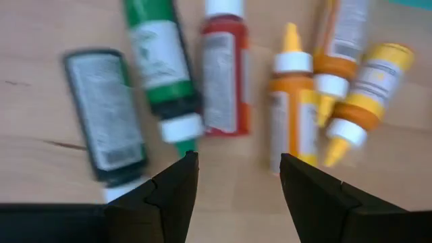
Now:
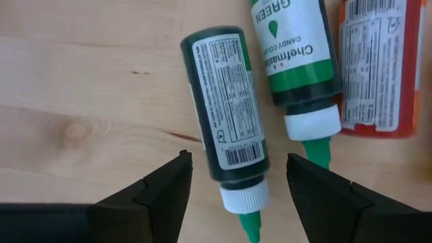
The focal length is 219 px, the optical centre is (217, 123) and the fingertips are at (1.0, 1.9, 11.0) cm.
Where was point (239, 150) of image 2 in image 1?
[118, 153]
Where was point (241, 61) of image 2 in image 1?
[117, 77]
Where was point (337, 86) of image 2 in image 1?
[196, 99]
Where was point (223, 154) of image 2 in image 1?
[102, 156]
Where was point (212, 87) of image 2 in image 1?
[91, 98]
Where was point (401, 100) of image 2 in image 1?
[236, 110]
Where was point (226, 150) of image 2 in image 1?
[105, 152]
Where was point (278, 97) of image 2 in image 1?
[153, 107]
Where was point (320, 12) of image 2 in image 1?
[180, 45]
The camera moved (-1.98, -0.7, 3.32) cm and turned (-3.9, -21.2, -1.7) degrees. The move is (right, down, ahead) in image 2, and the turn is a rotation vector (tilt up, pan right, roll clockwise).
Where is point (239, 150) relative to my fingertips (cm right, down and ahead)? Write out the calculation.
Same point in image 1: (118, 153)
Lens distortion: small
Without the rotation = (118, 153) rotated by (3.9, 21.2, 1.7) degrees = (205, 134)
Shift in x = 205 - 239 = -34 px
Pixels from centre = 205 - 217 = -12 px
Depth = (focal length * move right - pixels from centre * move ahead) / shift = (219 * (-1.98) - (-12) * 3.32) / (-34) = (-433.62 - (-39.84)) / (-34) = -393.78 / (-34) = 11.6 cm
Right of the camera = (x - centre x) * depth / focal length = (239 - 217) * 11.6 / 219 = 1.2 cm
Down from the camera = (y - centre y) * depth / focal length = (150 - 123) * 11.6 / 219 = 1.4 cm
From the fingertips = (right, down, depth) - fingertips = (1.2, 1.4, 11.6) - (1.0, 1.9, 11.0) = (0.2, -0.5, 0.6) cm
Would closing now pinch that exact spot? maybe
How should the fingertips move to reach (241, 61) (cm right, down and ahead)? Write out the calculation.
Same point in image 1: (117, 77)
Lens distortion: small
Without the rotation = (117, 77) rotated by (3.9, 21.2, 1.7) degrees = (205, 64)
Shift in x = 205 - 241 = -36 px
Pixels from centre = 205 - 217 = -12 px
Depth = (focal length * move right - pixels from centre * move ahead) / shift = (219 * (-1.98) - (-12) * 3.32) / (-36) = (-433.62 - (-39.84)) / (-36) = -393.78 / (-36) = 10.9 cm
Right of the camera = (x - centre x) * depth / focal length = (241 - 217) * 10.9 / 219 = 1.2 cm
Down from the camera = (y - centre y) * depth / focal length = (61 - 123) * 10.9 / 219 = -3.1 cm
From the fingertips = (right, down, depth) - fingertips = (1.2, -3.1, 10.9) - (1.0, 1.9, 11.0) = (0.2, -5.0, -0.1) cm
Would closing now pinch that exact spot? no
